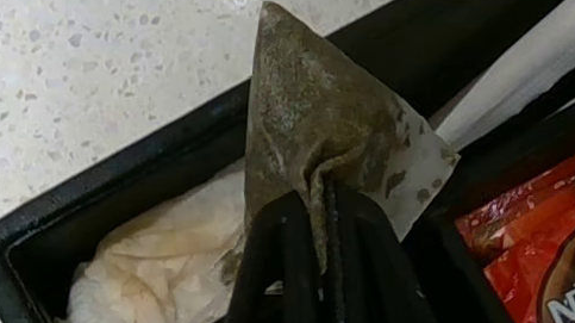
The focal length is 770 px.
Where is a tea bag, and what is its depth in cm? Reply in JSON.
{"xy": [333, 130], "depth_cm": 13.2}
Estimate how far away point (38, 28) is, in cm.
26.1
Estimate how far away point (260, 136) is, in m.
0.136
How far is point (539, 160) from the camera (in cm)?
17.1
